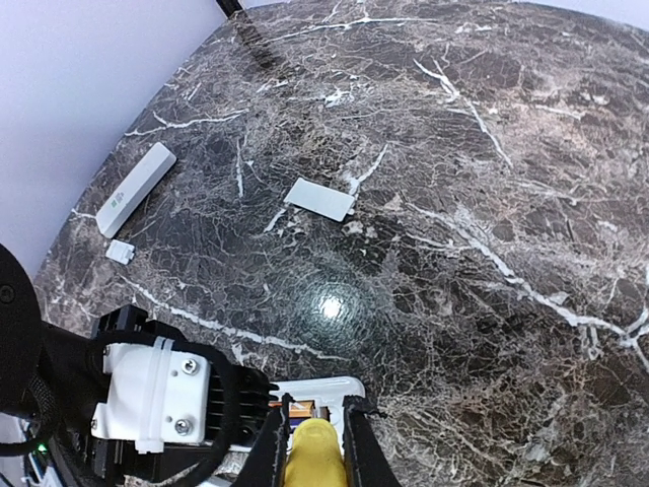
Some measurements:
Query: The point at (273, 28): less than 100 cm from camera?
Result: yes
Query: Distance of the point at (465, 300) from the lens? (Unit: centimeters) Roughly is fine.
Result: I'd say 21 cm.
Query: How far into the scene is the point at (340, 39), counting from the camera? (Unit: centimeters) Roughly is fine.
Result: 39 cm, roughly.
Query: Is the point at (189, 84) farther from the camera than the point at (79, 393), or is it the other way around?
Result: My answer is the point at (189, 84).
